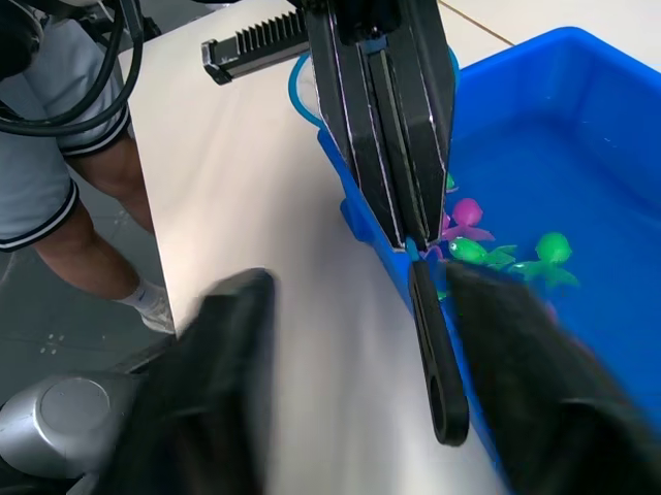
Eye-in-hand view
Of pixel (x=42, y=178) and pixel (x=394, y=40), the shallower in depth is pixel (x=394, y=40).
Pixel (x=394, y=40) and pixel (x=221, y=142) are 34.0 cm apart.
Seen from the camera, pixel (x=353, y=360) lies at a depth of 24.8 cm.
The distance separating pixel (x=42, y=178) and pixel (x=86, y=233) is roughly 18.5 cm.
By my estimate, pixel (x=86, y=233) is 77.7 cm from the camera.
